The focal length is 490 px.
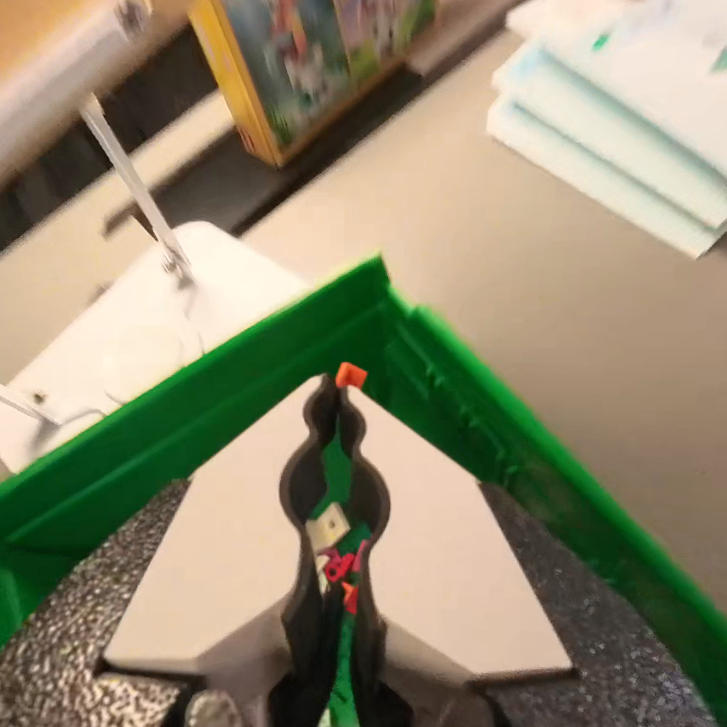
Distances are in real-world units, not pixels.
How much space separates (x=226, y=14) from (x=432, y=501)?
35.9 cm

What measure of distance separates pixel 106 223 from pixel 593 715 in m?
0.484

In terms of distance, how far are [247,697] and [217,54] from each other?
40.9 cm

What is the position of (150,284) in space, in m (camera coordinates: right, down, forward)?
(-0.161, -0.056, 0.374)

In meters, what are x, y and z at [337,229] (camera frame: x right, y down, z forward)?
(-0.020, -0.092, 0.373)

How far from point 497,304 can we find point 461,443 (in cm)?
12.5

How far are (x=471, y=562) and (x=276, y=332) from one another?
0.487 ft

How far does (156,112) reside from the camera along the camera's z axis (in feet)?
6.286

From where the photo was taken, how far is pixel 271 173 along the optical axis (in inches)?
16.59

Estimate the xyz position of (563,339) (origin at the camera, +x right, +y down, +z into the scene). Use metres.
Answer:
(0.112, -0.011, 0.289)

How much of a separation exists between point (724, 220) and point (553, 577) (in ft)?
0.954

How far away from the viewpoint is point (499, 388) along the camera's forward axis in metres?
0.166

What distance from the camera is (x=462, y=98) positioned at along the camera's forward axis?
1.378ft

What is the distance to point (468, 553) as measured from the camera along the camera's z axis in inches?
3.06

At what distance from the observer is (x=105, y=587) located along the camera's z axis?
6.8cm

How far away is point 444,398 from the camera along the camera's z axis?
20.6 centimetres

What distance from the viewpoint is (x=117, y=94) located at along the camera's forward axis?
1.991 metres

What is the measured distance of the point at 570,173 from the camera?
13.73 inches
